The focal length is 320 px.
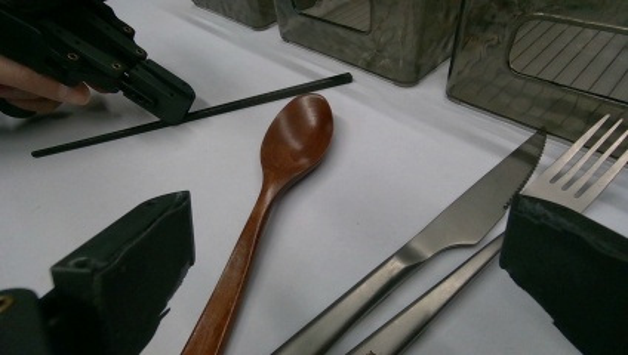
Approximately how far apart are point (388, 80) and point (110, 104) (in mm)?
232

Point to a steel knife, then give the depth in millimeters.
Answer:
(445, 228), 149 millimeters

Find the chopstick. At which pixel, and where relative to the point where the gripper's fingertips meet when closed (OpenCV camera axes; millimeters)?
(245, 104), offset (-60, -61, 128)

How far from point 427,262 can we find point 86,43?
23.5cm

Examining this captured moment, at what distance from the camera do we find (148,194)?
19.4 centimetres

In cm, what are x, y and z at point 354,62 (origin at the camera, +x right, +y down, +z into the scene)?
(3.2, -8.9, 25.1)

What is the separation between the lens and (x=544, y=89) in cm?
17.0

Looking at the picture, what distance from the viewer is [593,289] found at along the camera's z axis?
6.4cm

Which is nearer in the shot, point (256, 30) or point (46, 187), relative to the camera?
point (46, 187)

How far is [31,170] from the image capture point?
227 millimetres

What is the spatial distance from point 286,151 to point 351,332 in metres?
0.100

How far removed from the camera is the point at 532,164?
165 millimetres

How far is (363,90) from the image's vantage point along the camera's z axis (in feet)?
0.757

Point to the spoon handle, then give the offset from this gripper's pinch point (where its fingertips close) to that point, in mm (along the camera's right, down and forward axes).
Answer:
(236,259), offset (-44, 31, 35)

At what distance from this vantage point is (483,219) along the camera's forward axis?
0.486 ft

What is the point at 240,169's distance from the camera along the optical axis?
0.197m

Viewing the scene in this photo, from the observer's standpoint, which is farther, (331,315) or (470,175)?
(470,175)

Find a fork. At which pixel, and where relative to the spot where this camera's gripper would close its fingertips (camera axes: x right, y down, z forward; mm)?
(578, 178), offset (121, -6, 44)

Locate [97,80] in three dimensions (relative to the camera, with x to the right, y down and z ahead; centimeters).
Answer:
(-13.8, -6.2, 20.4)

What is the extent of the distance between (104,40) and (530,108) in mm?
271

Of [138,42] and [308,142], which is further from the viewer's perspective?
[138,42]
